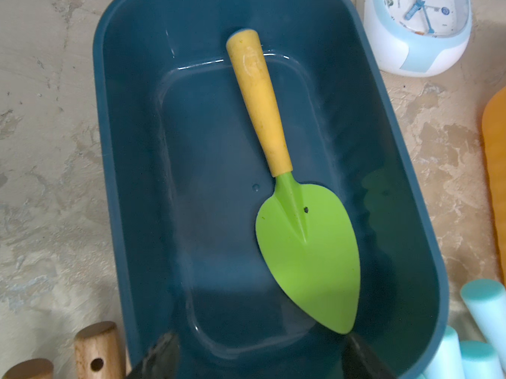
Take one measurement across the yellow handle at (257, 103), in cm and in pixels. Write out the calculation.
True span ≈ 2.2 cm
Edge pixels: (246, 107), (275, 97)
Apparent span = √((275 − 246)² + (107 − 97)²) = 31 px
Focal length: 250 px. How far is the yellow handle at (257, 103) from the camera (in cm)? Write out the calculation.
Distance from the camera = focal length × true span / apparent span = 250 × 2.2 / 31 = 17.7 cm
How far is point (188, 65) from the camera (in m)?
0.210
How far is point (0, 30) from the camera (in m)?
0.210
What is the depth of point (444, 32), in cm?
20.3
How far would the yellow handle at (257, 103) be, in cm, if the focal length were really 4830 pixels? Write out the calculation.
Distance from the camera = focal length × true span / apparent span = 4830 × 2.2 / 31 = 342.8 cm
